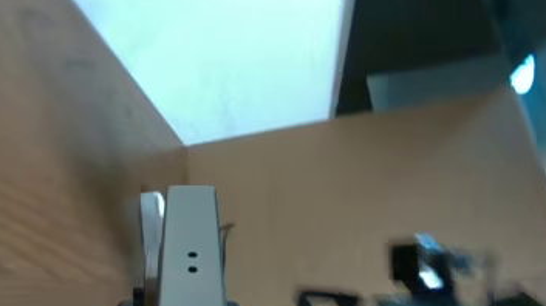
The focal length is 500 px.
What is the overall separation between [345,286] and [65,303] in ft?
2.518

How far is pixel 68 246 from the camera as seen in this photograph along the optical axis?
0.490m

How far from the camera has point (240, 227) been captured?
3.880ft

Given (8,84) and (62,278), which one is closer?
(8,84)

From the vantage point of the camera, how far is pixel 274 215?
118.8 cm

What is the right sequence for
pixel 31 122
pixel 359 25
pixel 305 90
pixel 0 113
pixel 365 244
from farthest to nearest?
pixel 365 244 → pixel 305 90 → pixel 359 25 → pixel 31 122 → pixel 0 113

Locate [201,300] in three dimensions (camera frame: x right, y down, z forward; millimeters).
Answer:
(-12, 24, 80)

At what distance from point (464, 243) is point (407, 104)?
0.336 metres

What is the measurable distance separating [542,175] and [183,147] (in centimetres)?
80.1

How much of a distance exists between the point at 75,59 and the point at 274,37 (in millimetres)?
347

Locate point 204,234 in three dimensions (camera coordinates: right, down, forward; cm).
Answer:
(-1.3, 1.5, 9.2)

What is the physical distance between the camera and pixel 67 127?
535 mm

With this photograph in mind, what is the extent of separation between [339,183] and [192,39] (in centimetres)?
56.1

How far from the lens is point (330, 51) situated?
36.40 inches

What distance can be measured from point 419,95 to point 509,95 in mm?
202

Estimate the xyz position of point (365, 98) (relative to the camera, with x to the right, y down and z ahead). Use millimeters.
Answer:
(209, -128, 1218)

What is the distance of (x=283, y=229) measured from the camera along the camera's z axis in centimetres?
117.6

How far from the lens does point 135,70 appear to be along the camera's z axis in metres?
0.838

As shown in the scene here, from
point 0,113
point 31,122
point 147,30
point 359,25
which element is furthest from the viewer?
point 359,25

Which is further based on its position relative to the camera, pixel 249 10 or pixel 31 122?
pixel 249 10

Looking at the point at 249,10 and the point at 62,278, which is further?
the point at 249,10

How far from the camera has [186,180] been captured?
1.221 meters

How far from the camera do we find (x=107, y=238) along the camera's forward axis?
0.609 m
